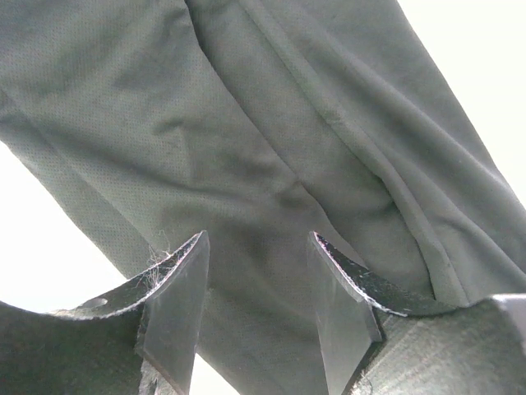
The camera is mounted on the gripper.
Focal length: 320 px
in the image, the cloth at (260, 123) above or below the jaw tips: above
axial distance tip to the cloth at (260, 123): 3 in
